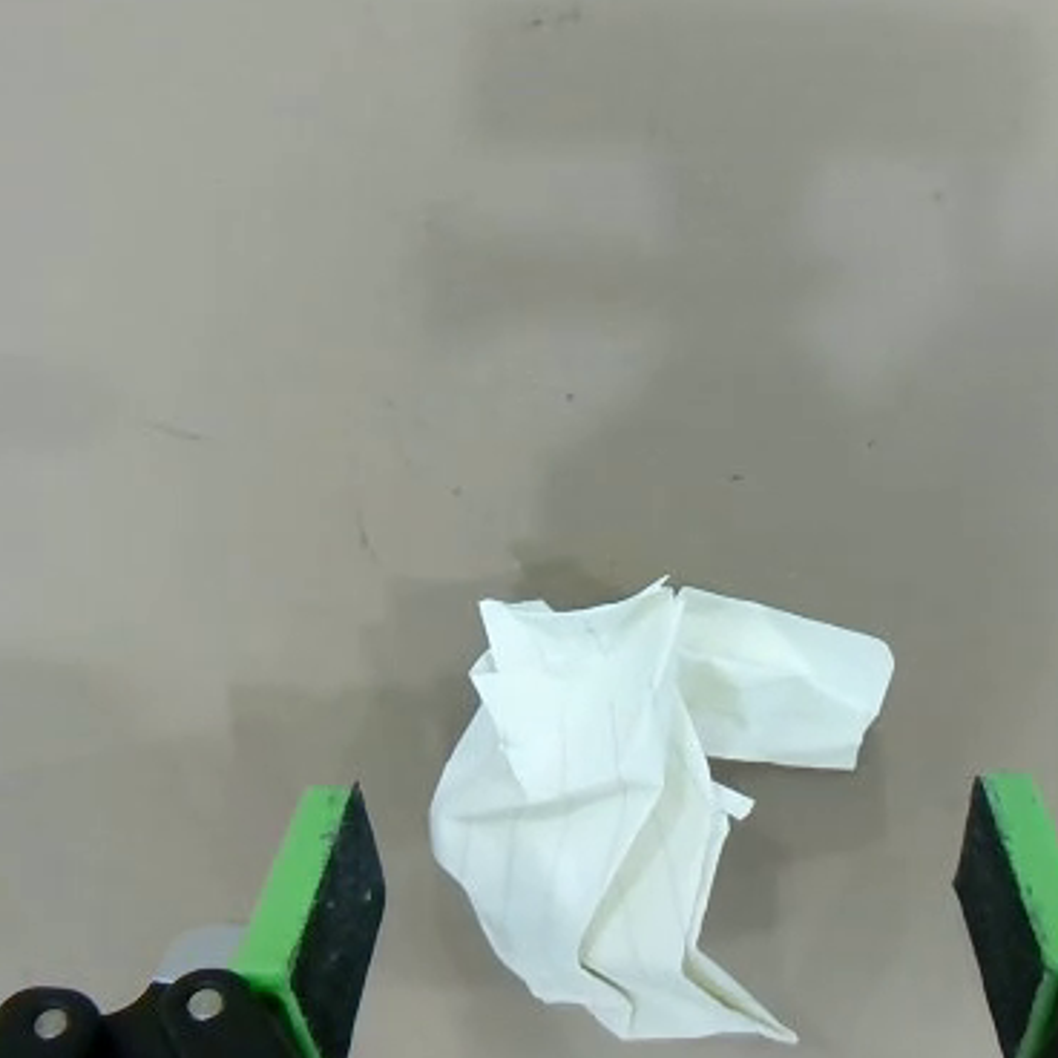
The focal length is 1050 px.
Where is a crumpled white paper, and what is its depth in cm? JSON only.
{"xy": [645, 789], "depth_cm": 12.9}
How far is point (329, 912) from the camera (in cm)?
11.1
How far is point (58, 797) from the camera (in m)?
0.172
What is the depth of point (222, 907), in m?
0.176
